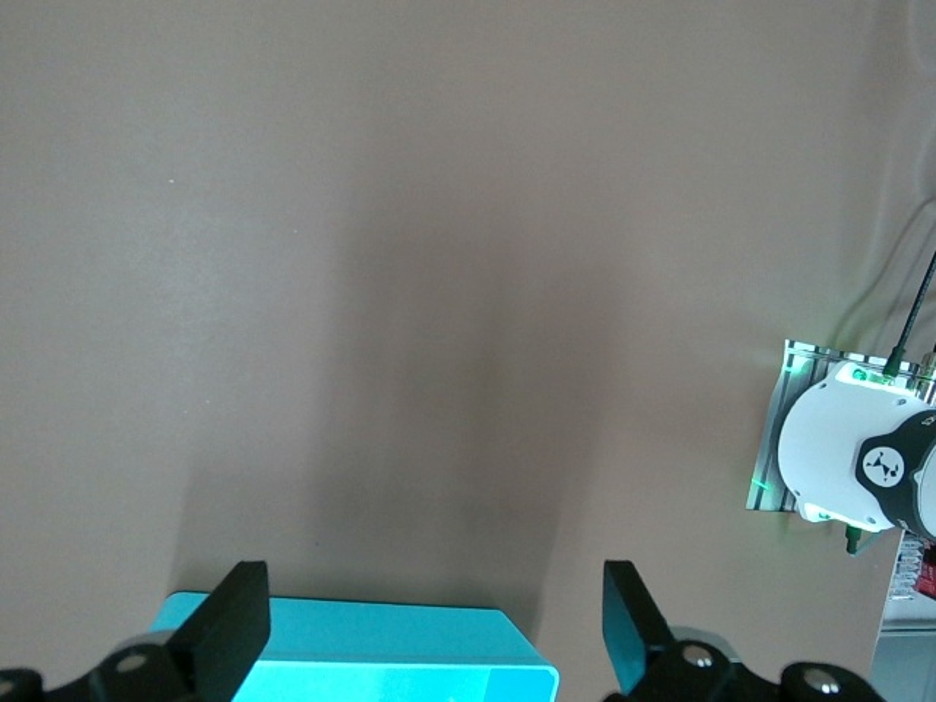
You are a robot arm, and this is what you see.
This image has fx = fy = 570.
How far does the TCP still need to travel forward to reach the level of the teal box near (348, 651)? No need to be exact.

Roughly 248 millimetres.

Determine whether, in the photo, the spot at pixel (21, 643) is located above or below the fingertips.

The spot at pixel (21, 643) appears below the fingertips in the photo.

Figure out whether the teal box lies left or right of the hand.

My answer: left.

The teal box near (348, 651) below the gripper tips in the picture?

Yes.

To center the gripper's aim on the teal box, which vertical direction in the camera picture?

Down.

